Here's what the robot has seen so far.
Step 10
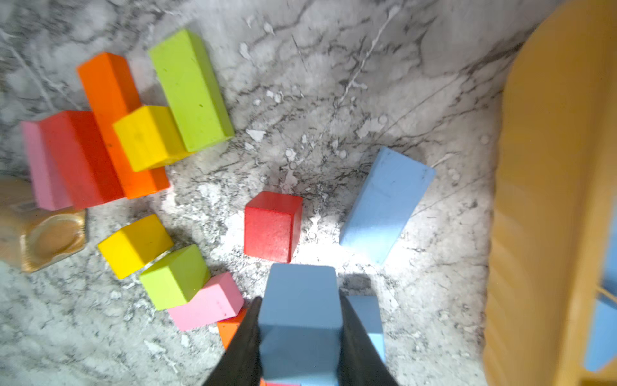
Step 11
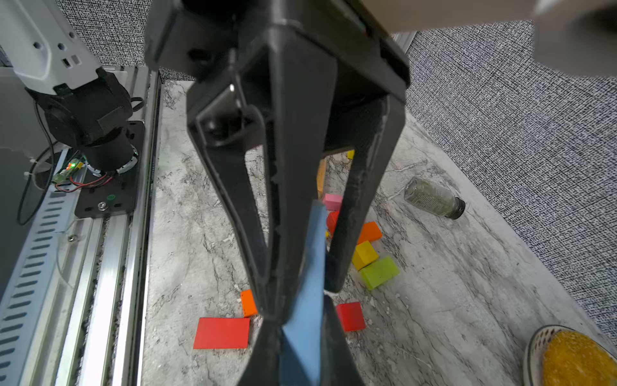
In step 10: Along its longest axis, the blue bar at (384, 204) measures 57mm.
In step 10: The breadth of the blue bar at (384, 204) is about 30mm.
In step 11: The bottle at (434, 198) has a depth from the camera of 443mm.
